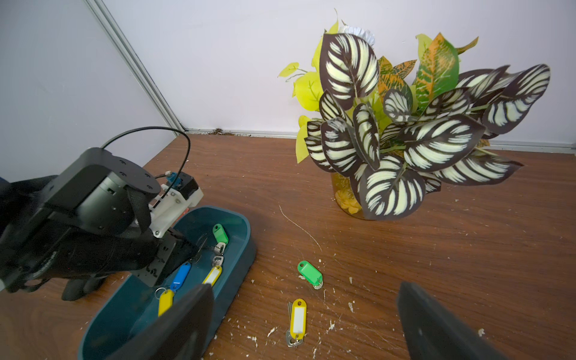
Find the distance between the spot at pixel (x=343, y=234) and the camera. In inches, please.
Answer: 15.2 inches
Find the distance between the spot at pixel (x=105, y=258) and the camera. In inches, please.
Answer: 8.8 inches
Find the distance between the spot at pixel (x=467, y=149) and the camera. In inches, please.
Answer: 6.1 inches
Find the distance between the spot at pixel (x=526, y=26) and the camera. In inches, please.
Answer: 13.3 inches
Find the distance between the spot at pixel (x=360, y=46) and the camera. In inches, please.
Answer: 7.4 inches
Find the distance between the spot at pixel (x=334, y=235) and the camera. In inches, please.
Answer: 15.4 inches
